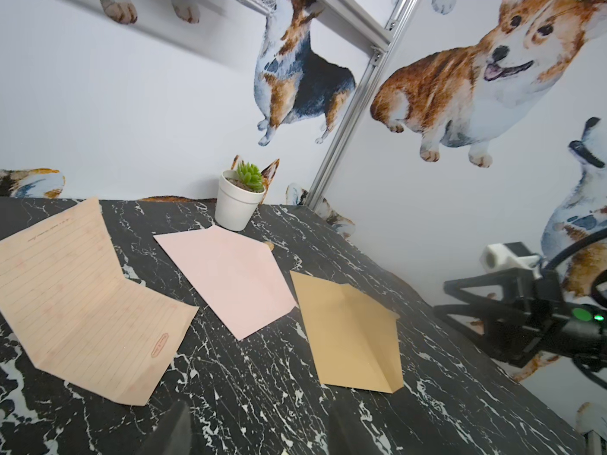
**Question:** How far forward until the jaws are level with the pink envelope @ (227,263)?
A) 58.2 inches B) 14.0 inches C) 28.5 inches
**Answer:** B)

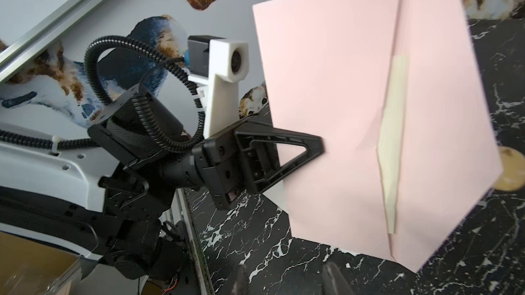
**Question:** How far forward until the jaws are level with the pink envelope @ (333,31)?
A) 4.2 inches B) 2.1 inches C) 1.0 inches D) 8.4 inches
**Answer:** A)

